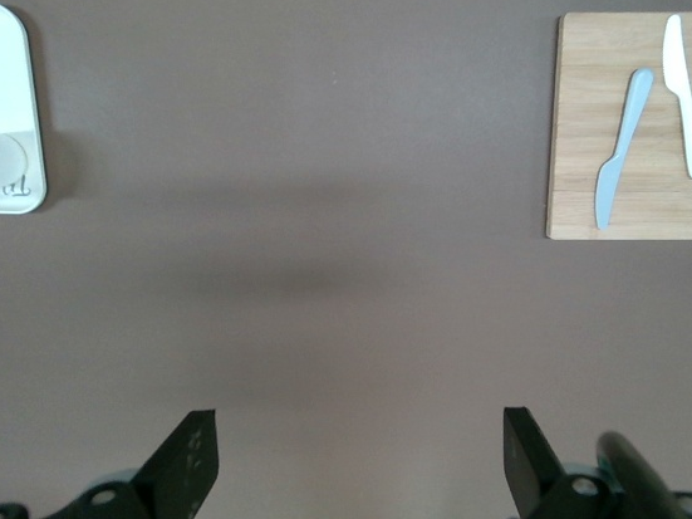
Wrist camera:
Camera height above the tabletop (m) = 0.55
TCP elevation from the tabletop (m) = 0.40
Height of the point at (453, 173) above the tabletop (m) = 0.00
